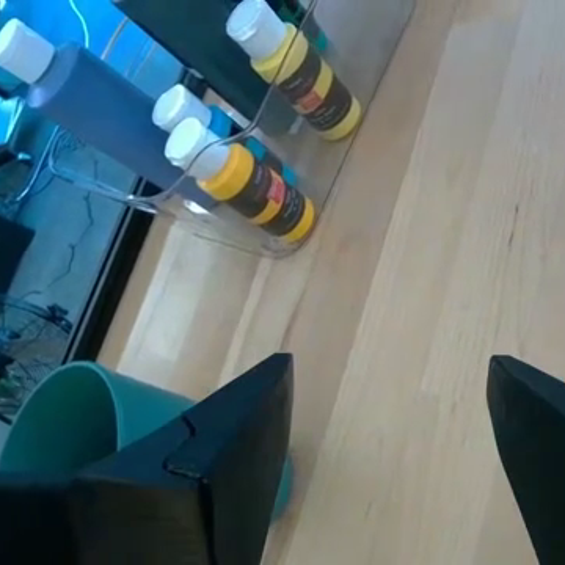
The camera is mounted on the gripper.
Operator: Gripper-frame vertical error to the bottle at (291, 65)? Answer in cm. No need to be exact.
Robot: You'd move 8 centimeters up.
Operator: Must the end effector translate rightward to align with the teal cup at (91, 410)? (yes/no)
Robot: no
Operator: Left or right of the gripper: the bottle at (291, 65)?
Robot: Left.
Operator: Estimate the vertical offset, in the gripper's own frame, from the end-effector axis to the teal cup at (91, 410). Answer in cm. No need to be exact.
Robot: Shift 8 centimeters down.
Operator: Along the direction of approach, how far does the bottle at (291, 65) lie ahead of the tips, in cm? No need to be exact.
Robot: Roughly 22 centimeters ahead of the tips.
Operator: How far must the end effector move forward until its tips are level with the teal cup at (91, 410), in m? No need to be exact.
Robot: That'd be 0.10 meters.
